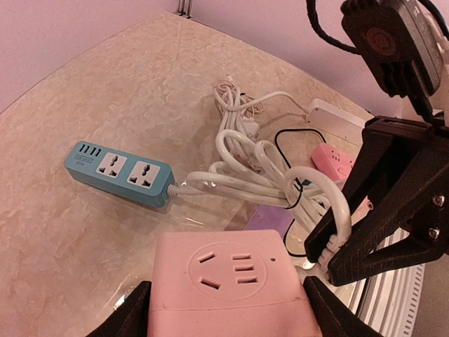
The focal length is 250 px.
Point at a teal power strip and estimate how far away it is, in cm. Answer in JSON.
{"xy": [136, 178], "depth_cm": 30.0}
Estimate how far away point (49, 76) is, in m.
0.415
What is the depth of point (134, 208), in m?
0.320
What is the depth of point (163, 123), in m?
0.406
